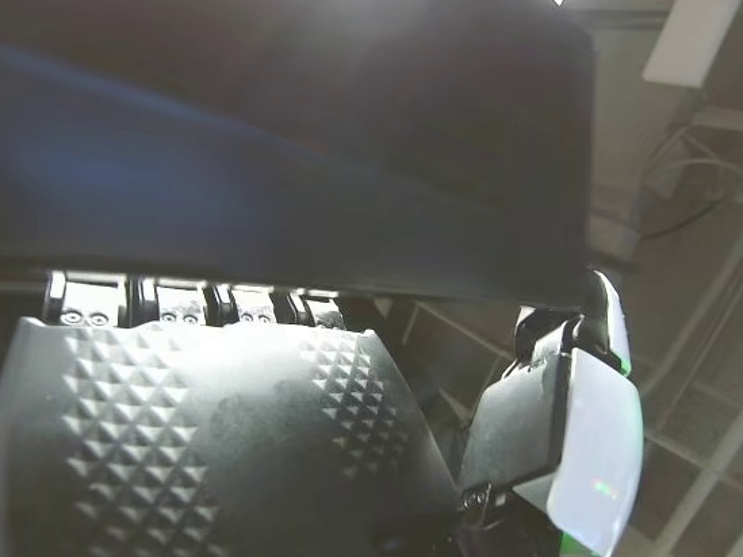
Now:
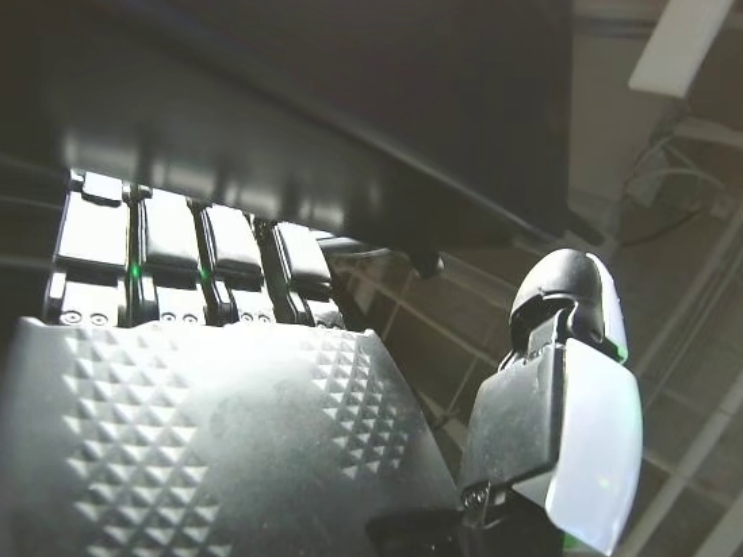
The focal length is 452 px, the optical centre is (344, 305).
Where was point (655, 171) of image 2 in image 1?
[674, 161]
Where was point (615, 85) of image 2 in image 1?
[629, 79]
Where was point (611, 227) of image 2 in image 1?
[631, 221]
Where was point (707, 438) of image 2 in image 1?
[738, 431]
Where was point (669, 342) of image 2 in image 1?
[696, 334]
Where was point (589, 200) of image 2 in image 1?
[607, 194]
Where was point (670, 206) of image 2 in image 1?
[691, 196]
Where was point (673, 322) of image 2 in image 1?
[699, 314]
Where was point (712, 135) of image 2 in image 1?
[732, 123]
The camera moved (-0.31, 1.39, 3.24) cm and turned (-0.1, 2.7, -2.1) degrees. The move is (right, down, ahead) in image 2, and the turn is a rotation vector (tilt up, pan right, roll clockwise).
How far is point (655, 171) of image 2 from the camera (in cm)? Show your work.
In image 1: (674, 161)
Lens distortion: too large to triangulate
Depth ≈ 172.5 cm
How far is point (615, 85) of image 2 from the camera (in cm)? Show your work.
In image 1: (629, 79)
Lens distortion: small
Corrected for the turn = (629, 79) rotated by (0.1, -2.7, 2.1) degrees = (608, 94)
Disparity in y = 94 - 85 = 9 px, too small to triangulate
Depth ≈ 170.2 cm
